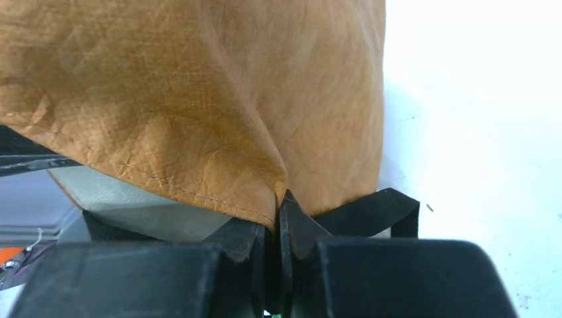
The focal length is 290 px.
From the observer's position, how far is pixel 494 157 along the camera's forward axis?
1.132 ft

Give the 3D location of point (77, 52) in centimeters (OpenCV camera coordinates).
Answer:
(-5.1, -2.7, 7.2)

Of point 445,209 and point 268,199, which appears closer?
point 268,199

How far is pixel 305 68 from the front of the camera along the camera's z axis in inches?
5.82

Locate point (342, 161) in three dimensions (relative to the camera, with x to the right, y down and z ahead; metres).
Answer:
(0.042, 0.002, 0.190)

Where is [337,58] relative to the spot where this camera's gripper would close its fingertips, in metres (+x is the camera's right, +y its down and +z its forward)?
(0.037, -0.077, 0.018)

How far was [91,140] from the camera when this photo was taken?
0.080m

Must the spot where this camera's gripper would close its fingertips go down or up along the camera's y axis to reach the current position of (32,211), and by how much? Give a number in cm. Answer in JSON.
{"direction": "down", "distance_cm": 9.0}

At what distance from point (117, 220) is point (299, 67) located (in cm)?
10.8

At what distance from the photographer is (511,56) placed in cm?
36.6

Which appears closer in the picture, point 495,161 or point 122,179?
point 122,179

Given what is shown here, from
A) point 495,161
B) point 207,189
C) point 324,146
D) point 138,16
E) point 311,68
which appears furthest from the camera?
point 495,161

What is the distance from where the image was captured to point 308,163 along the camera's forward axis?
16.2 centimetres

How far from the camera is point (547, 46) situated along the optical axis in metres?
0.354

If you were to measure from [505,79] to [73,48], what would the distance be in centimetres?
45.4

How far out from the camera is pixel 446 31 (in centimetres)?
40.9

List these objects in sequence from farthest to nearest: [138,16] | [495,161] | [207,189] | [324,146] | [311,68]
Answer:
[495,161] > [324,146] > [311,68] > [207,189] > [138,16]

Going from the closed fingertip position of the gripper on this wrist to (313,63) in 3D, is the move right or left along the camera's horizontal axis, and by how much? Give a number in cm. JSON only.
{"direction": "right", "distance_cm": 2.1}

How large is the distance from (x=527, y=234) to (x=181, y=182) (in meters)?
0.383

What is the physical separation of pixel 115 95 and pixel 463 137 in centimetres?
40.0

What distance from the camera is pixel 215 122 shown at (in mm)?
101

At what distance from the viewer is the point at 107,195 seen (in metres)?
0.111

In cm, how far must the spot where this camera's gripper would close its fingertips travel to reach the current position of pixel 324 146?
4.6

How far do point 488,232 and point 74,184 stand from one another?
0.395 metres

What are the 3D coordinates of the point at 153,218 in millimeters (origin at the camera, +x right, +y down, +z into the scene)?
(-51, 25, 118)

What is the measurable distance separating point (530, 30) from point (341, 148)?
14.60 inches

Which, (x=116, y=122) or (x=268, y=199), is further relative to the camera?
(x=268, y=199)
